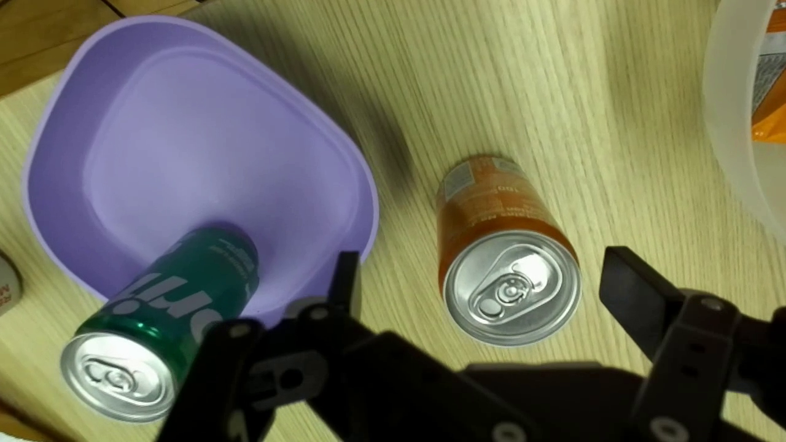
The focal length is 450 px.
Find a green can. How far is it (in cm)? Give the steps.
Pixel: (184, 294)
Edge pixels: (94, 408), (230, 225)
Apparent size = √((230 - 94)² + (408 - 225)²) = 228 px
True size ≈ 12.2 cm
Distance = focal length × true size / apparent size = 450 × 12.2 / 228 = 24.1 cm
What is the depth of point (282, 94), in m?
0.25
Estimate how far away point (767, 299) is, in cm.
27.9
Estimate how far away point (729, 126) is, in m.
0.17
